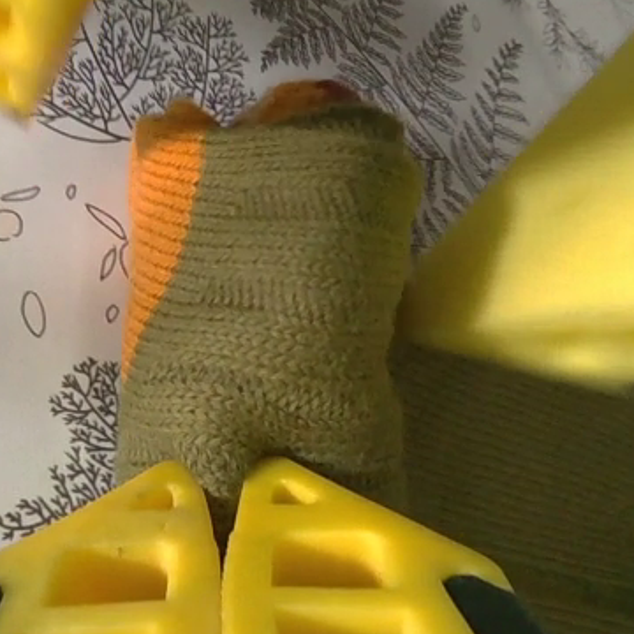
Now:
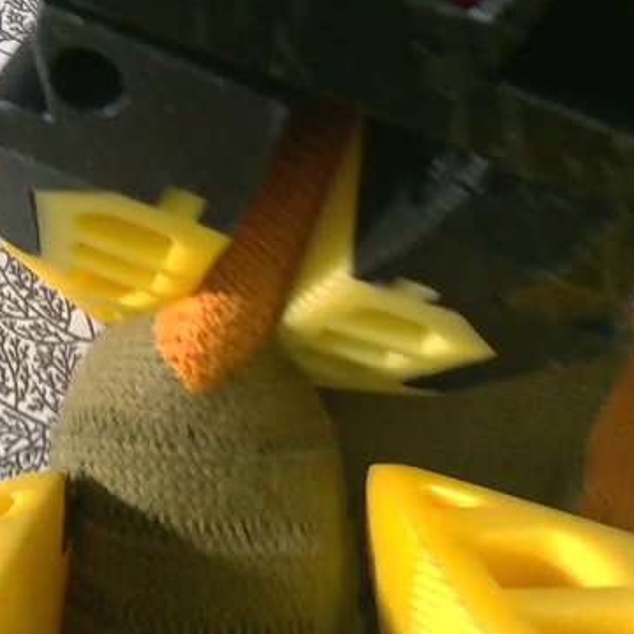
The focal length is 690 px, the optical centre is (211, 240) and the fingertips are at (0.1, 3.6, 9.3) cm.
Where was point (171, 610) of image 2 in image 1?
out of view
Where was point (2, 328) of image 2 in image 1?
[92, 463]
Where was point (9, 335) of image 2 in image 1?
[100, 471]
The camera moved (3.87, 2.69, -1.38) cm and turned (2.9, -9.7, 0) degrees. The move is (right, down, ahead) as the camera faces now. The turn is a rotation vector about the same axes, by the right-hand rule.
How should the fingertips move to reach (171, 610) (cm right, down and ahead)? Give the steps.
In image 1: out of view, so can't triangulate
Depth ~ 8.3 cm
Right of the camera = (x - centre x) * depth / focal length = (171 - 211) * 8.3 / 690 = -0.5 cm
Down from the camera = (y - centre y) * depth / focal length = (610 - 240) * 8.3 / 690 = 4.5 cm
Offset = (right, down, depth) - fingertips = (-0.5, 4.5, 8.3) - (0.1, 3.6, 9.3) = (-0.6, 0.9, -1.0) cm
Would the fingertips close on that exact spot? yes
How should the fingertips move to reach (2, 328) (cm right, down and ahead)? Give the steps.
In image 1: (92, 463)
Lens distortion: small
Without the rotation = (92, 463) rotated by (-2.9, 9.7, 0) degrees = (209, 499)
Parallax in x = 209 - 2 = 207 px
Pixels from centre = 209 - 211 = -2 px
Depth = (focal length * move right - pixels from centre * move ahead) / parallax = (690 * 3.87 - (-2) * (-1.38)) / 207 = (2670.3 - 2.76) / 207 = 2667.54 / 207 = 12.9 cm
Right of the camera = (x - centre x) * depth / focal length = (2 - 211) * 12.9 / 690 = -3.9 cm
Down from the camera = (y - centre y) * depth / focal length = (328 - 240) * 12.9 / 690 = 1.6 cm
Offset = (right, down, depth) - fingertips = (-3.9, 1.6, 12.9) - (0.1, 3.6, 9.3) = (-4.0, -2.0, 3.6) cm
Would the fingertips close on that exact spot? no
